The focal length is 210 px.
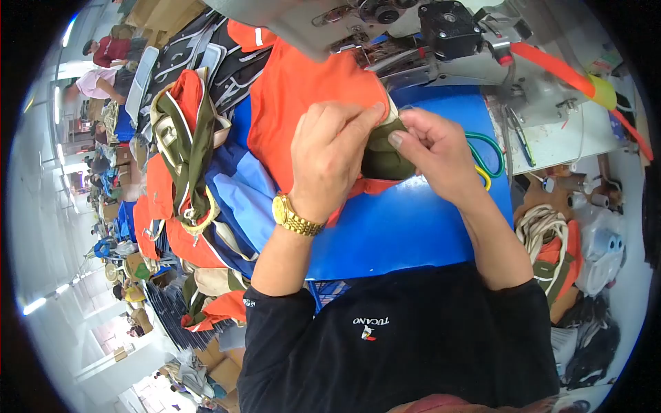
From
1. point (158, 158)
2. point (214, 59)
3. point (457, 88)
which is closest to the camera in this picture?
point (457, 88)

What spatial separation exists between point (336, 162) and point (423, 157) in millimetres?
95

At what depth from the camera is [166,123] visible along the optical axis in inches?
17.64

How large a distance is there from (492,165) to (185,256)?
1022mm

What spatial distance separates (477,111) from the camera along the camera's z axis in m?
0.279

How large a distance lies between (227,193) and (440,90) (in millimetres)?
465

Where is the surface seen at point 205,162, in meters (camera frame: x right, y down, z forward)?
(-0.310, -0.125, 0.425)

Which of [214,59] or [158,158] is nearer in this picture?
[214,59]

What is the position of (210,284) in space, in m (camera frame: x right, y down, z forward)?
(-0.463, 0.259, 0.657)

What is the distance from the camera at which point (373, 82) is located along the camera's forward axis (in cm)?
19.9

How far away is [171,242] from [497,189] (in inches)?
44.04

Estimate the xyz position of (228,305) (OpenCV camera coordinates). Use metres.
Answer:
(-0.450, 0.382, 0.755)

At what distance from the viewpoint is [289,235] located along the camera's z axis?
0.876 feet

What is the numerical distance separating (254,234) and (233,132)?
310 mm

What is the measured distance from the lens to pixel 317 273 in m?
0.526

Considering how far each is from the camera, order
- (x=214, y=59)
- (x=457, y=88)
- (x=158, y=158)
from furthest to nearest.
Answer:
(x=158, y=158) → (x=214, y=59) → (x=457, y=88)

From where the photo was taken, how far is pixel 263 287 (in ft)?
1.031

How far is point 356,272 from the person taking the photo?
1.525 feet

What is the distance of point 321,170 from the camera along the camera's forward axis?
188mm

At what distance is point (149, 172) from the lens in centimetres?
76.3

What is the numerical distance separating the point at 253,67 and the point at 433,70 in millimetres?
477
